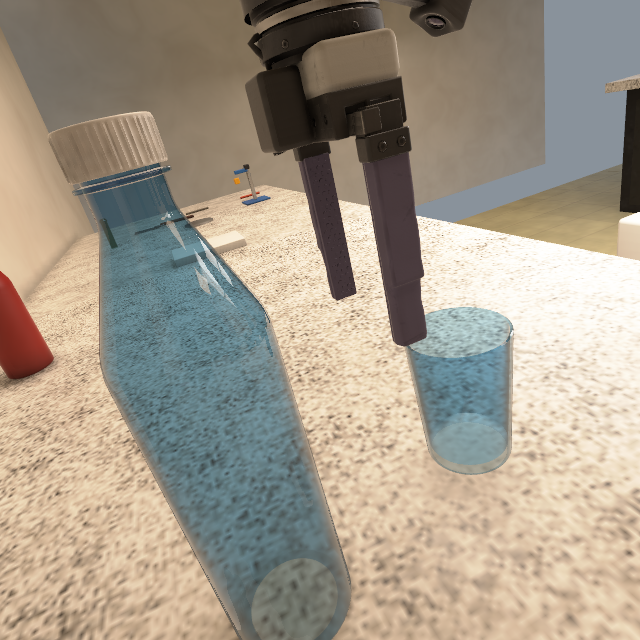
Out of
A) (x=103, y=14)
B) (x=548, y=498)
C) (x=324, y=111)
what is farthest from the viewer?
(x=103, y=14)

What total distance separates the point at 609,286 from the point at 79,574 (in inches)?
22.66

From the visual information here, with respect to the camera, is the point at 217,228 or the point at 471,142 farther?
the point at 471,142

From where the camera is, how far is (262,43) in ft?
0.675

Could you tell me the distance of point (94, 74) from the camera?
3.540m

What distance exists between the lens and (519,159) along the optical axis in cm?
528.4

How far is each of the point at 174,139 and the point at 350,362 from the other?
4034 mm

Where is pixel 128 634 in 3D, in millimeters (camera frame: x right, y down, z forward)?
(-114, 187, 257)

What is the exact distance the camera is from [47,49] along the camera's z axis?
3.385m

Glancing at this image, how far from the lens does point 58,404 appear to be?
1.788 ft

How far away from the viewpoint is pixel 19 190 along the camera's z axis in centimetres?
139.9

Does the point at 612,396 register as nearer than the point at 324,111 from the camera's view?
No

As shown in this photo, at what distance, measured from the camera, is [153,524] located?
0.330 m

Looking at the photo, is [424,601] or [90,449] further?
[90,449]

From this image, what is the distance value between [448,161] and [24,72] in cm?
408.2

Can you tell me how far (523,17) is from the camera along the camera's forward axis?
4707 millimetres

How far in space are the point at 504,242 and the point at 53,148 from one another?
0.678 metres

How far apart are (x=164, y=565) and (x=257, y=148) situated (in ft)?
14.136

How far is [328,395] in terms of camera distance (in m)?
0.429

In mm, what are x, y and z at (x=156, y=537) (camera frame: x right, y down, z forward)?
(-120, 160, 318)

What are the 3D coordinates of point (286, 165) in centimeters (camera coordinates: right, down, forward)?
(-33.4, -153.8, 431.9)

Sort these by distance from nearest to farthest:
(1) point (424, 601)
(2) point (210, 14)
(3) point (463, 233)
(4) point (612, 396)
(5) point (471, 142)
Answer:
(1) point (424, 601) < (4) point (612, 396) < (3) point (463, 233) < (2) point (210, 14) < (5) point (471, 142)

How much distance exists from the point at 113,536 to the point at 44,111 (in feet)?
13.825
